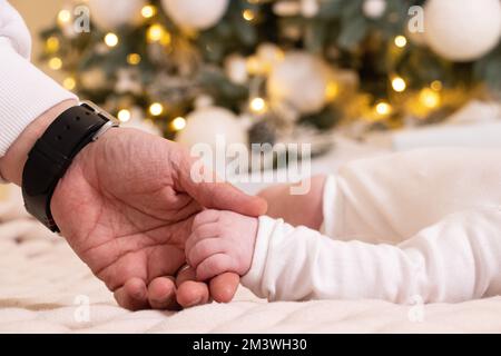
How wide must the gripper open to fit around the black wristwatch? (Unit: m) Number only.
0.022
At what distance from the camera does the black wristwatch appear? (Unit: m) Number only.
0.652
Before I go further, how long is the white ornament ball at x=212, y=128? (Unit: m) Number only.
0.073
